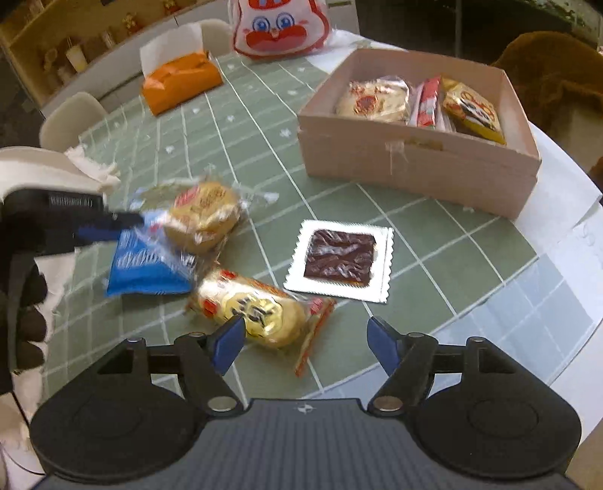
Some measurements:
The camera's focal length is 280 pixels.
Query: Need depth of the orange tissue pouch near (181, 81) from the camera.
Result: 41.8 centimeters.
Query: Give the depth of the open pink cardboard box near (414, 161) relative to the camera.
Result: 19.5 centimeters.
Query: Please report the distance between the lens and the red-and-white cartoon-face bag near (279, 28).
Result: 41.1 centimeters.
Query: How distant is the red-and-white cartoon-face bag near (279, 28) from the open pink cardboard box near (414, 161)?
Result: 44.7 centimeters.
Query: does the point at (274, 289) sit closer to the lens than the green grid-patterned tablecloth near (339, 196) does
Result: Yes.
